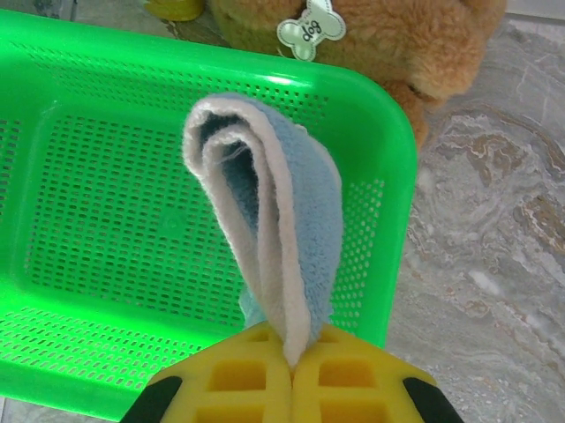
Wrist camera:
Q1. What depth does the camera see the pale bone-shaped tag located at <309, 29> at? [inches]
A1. Estimated at 9.9 inches.

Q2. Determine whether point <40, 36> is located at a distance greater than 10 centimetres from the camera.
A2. Yes.

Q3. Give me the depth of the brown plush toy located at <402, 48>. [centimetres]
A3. Looks like 21.9 centimetres.

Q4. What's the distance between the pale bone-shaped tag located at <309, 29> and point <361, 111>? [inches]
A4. About 2.9 inches, straight-line.

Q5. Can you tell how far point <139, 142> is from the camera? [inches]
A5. The depth is 13.1 inches.

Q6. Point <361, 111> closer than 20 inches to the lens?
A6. Yes.

